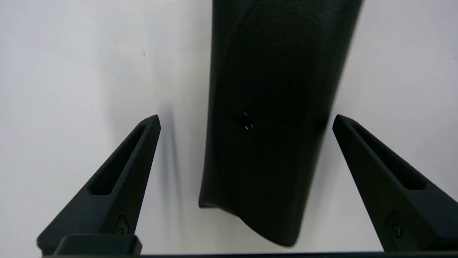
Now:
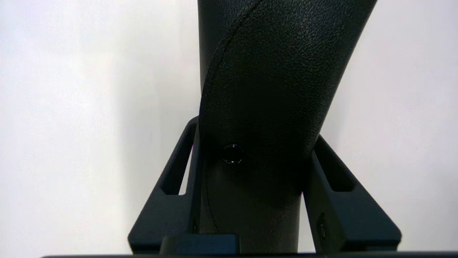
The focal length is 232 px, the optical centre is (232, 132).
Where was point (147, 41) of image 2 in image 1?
out of view
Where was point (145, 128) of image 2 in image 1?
[140, 34]
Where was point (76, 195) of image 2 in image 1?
[65, 123]
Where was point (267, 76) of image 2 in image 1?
moved
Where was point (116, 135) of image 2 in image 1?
[106, 44]
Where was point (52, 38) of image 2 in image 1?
out of view
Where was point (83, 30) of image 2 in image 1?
out of view
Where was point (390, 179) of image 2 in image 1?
[425, 98]
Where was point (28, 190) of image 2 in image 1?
[9, 117]
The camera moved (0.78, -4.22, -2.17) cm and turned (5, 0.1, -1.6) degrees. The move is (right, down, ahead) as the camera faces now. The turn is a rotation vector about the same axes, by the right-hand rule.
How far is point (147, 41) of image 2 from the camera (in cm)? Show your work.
In image 1: out of view, so can't triangulate
Depth ≈ 13.7 cm
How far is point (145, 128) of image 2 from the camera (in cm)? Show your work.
In image 1: (140, 34)
Lens distortion: small
With the camera's turn undone = (140, 34) rotated by (-5, -0.1, 1.6) degrees = (145, 55)
Parallax in y = 55 - 128 = -73 px
Pixels from centre = 55 - 132 = -77 px
Depth = (focal length · move down - pixels from centre · move ahead) / parallax = (232 · (-4.22) - (-77) · (-2.17)) / (-73) = (-979.04 - 167.09) / (-73) = -1146.13 / (-73) = 15.7 cm
